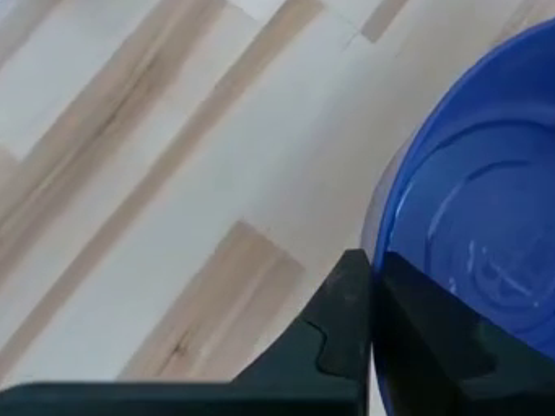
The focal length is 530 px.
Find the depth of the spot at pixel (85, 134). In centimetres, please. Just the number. 22.7
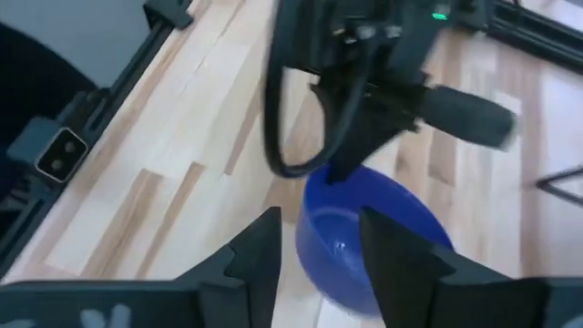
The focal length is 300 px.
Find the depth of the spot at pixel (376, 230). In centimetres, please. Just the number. 8.7
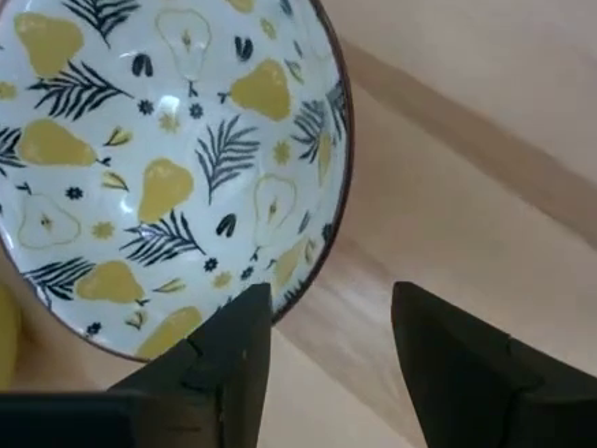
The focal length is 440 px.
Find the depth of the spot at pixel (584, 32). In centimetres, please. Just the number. 13.1
